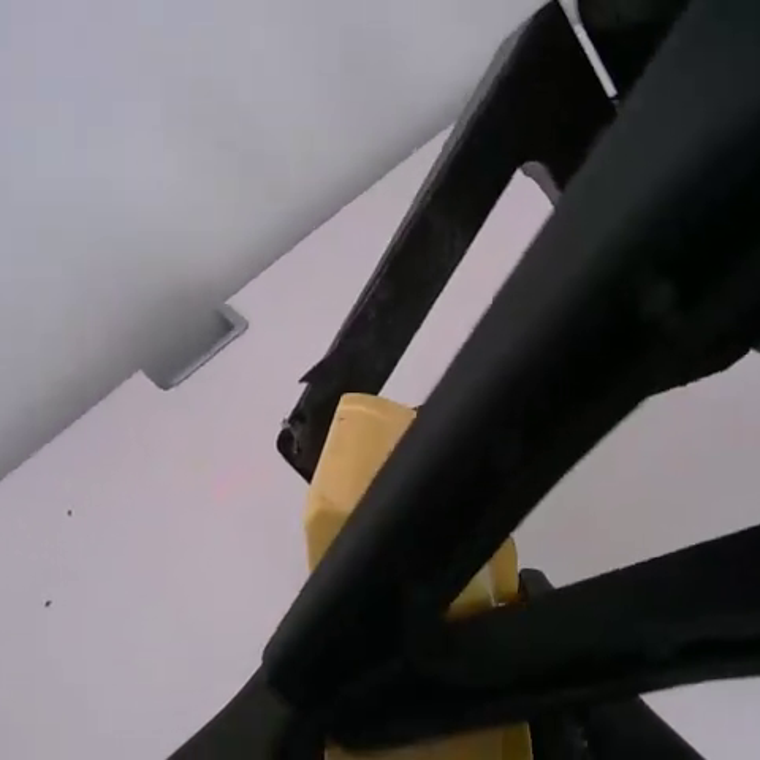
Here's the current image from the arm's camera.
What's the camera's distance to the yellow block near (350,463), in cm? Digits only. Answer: 6.7
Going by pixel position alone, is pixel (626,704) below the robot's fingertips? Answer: yes
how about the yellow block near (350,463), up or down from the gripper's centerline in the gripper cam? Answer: up
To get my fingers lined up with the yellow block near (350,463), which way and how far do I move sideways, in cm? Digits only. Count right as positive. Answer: -0.9
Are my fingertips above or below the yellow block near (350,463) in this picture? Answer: below
